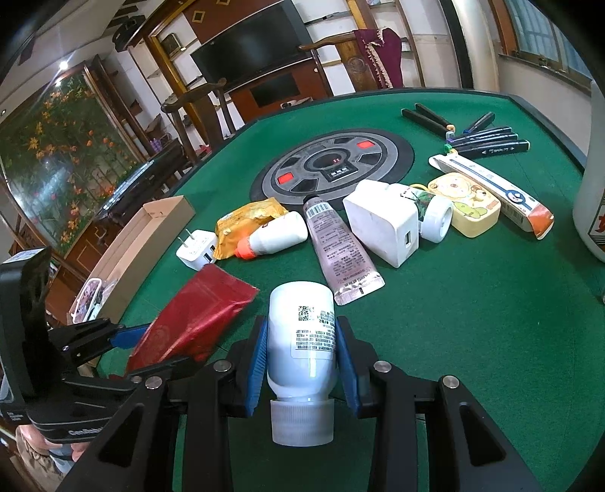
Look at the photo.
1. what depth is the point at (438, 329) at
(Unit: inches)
4.6
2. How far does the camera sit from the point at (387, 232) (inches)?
5.3
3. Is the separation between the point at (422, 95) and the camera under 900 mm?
Yes
